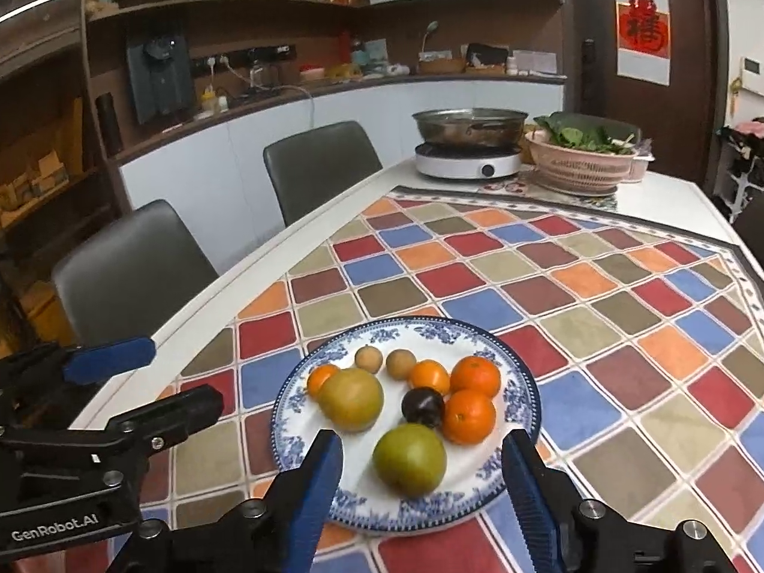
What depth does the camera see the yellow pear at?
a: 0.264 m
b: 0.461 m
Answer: a
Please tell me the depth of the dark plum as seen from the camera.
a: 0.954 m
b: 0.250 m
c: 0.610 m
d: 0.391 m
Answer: b
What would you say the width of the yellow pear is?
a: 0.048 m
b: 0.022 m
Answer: a
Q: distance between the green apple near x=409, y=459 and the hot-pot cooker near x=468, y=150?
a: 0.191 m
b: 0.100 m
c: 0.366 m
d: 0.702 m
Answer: d
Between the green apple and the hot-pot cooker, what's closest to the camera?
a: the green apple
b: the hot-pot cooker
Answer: a
